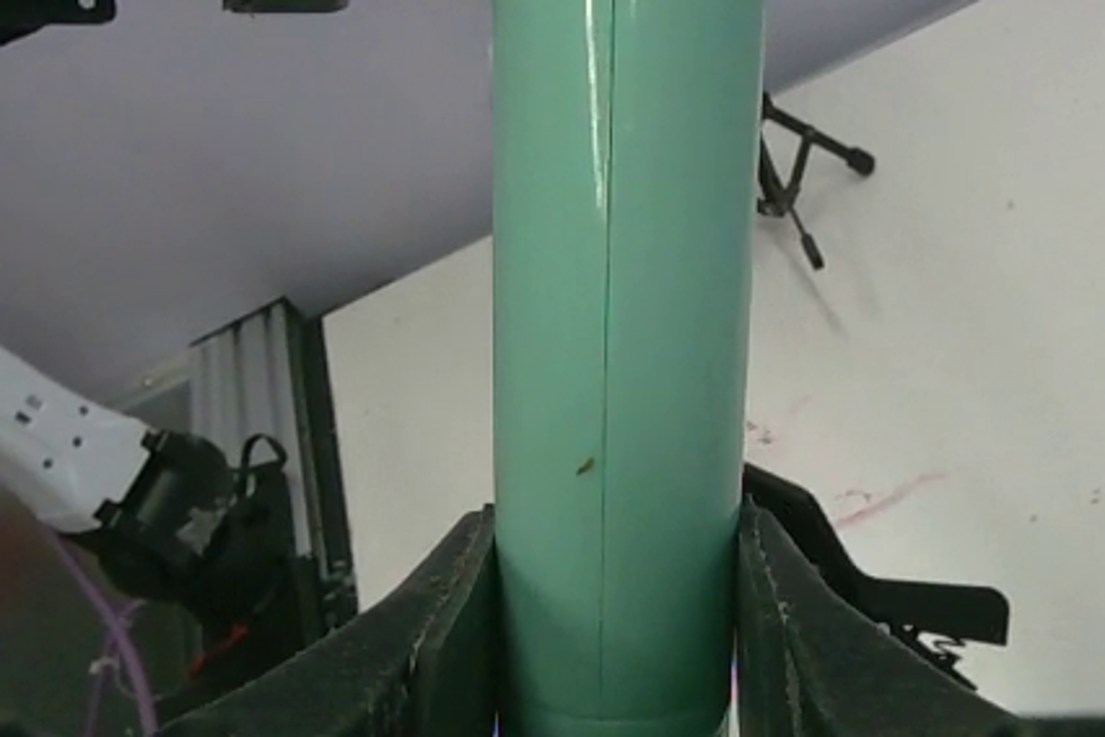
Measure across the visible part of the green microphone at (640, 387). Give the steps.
Actual span ~ 3.0 cm
Edge pixels: (496, 387), (743, 387)
Apparent span = 743 - 496 = 247 px
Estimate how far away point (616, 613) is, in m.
0.122
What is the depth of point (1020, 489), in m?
0.560
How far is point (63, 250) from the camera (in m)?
0.791
